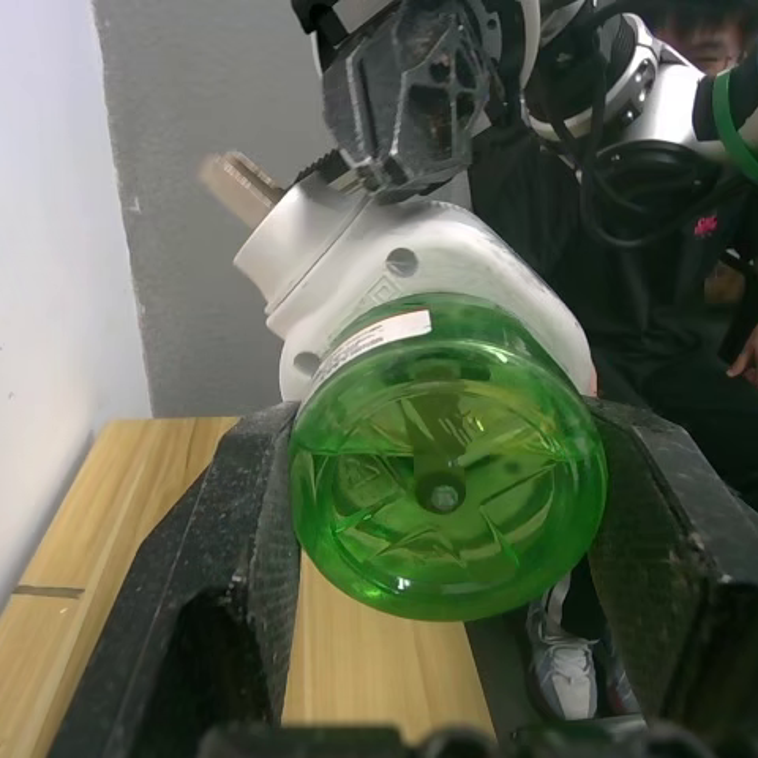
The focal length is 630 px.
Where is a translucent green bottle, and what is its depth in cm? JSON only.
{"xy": [449, 465], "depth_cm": 8.4}
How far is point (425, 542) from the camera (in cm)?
8.7
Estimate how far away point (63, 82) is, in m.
0.55
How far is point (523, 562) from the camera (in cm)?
8.6
